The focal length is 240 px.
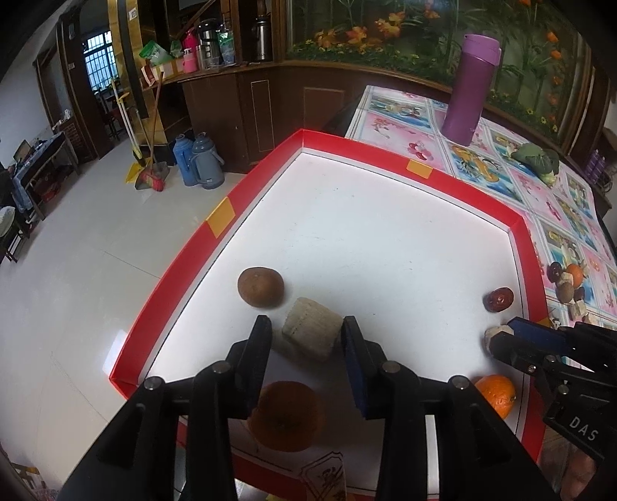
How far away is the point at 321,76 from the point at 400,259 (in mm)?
1264

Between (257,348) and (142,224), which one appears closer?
(257,348)

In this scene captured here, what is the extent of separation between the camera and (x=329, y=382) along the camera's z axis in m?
0.114

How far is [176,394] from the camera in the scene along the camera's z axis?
2.57 inches

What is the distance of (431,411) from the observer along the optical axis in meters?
0.064

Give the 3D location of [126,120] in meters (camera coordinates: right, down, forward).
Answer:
(-1.471, -1.149, 1.260)

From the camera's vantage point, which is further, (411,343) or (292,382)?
(411,343)

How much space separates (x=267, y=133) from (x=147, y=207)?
0.967 m

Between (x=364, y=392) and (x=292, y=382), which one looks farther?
(x=292, y=382)

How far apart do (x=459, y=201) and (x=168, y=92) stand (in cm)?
194.4

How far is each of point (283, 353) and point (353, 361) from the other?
1.85 inches

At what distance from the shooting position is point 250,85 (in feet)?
3.324

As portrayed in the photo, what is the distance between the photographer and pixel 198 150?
1214 mm

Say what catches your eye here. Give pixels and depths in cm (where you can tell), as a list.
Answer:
- beige cut chunk (312, 333): 10.8 cm
- orange (285, 415): 8.0 cm
- red date (498, 300): 12.9 cm
- green leafy vegetable (537, 158)
- purple flask (471, 89): 23.6 cm
- brown round fruit (260, 286): 12.3 cm

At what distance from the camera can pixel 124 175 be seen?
5.480 ft

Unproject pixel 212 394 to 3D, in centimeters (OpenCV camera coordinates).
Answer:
(-3.0, 4.2, 6.3)

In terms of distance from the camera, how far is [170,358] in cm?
11.5

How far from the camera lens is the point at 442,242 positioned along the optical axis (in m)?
0.175
